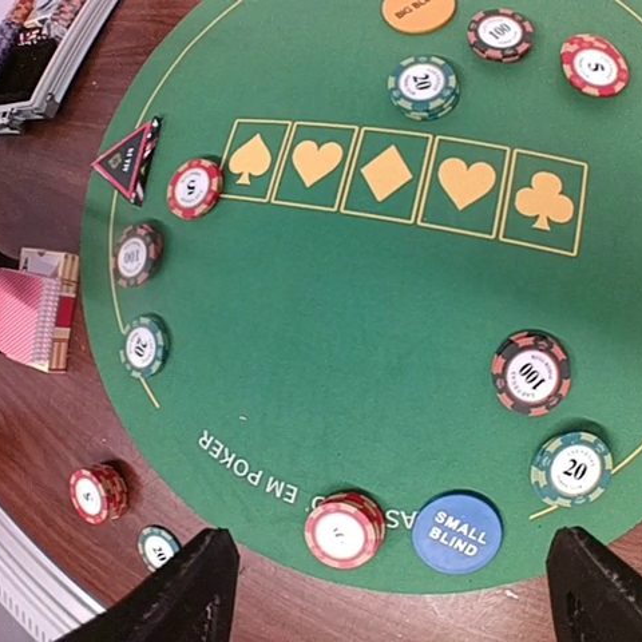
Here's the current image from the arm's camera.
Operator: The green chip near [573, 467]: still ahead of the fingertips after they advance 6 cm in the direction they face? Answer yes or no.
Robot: Yes
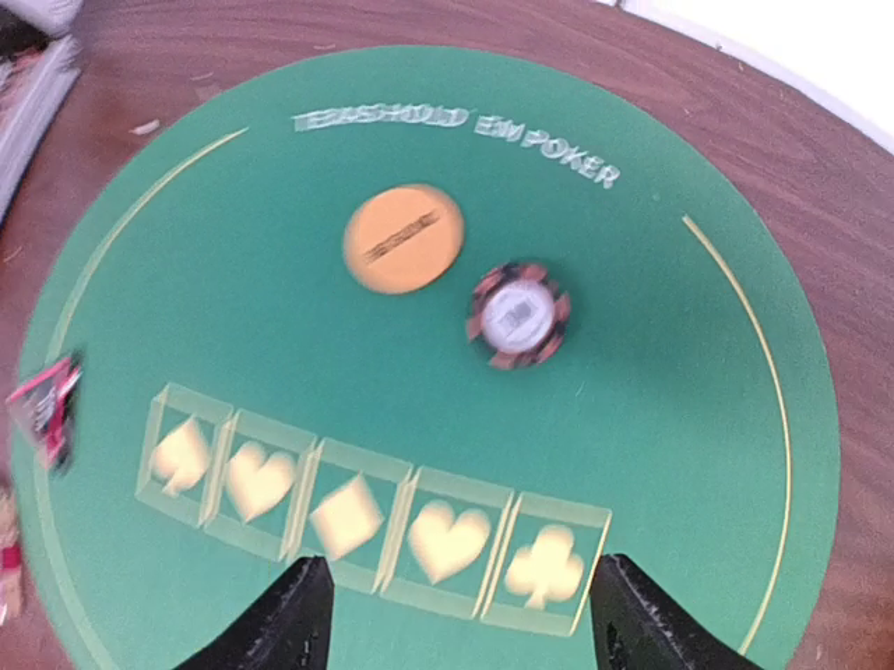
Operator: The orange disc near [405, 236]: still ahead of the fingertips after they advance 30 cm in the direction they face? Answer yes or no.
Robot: No
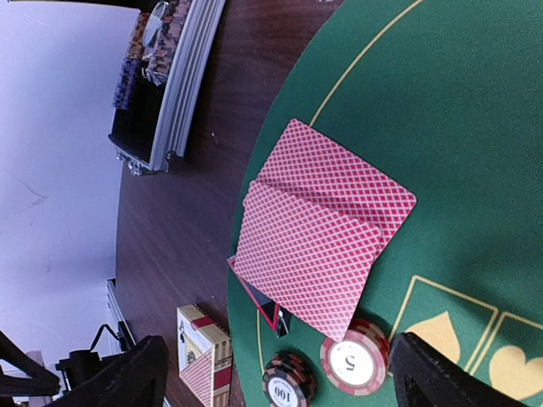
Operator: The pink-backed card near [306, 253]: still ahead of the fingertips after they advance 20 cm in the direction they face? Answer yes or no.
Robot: No
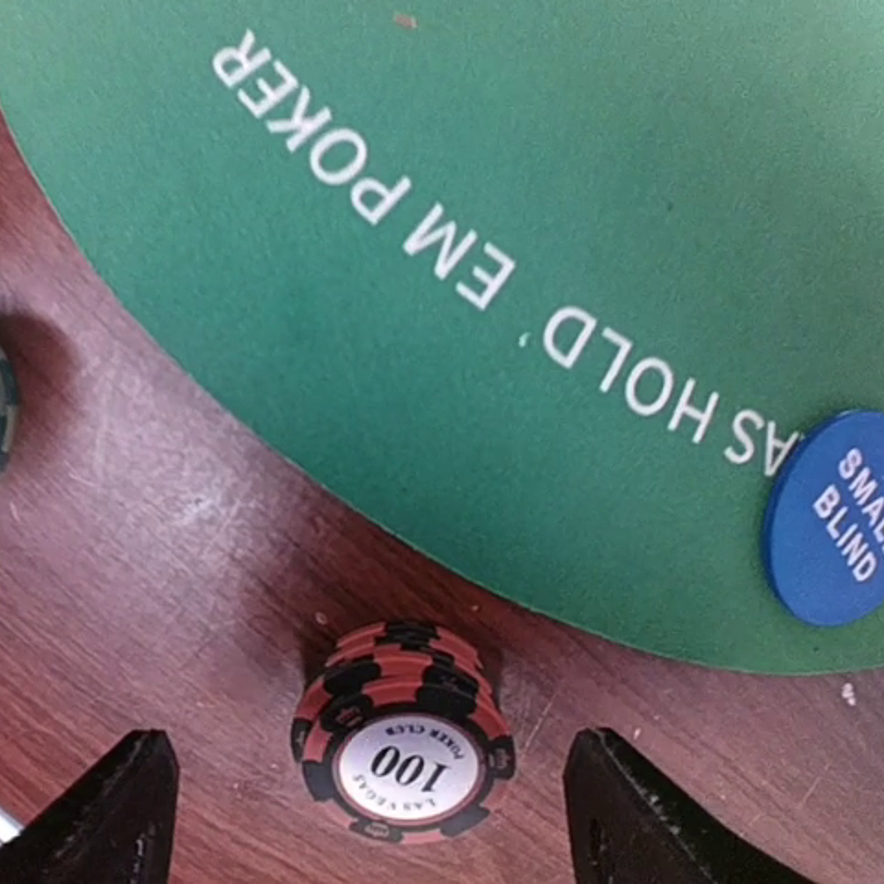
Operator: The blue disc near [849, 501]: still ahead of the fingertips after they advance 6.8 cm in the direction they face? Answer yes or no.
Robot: No
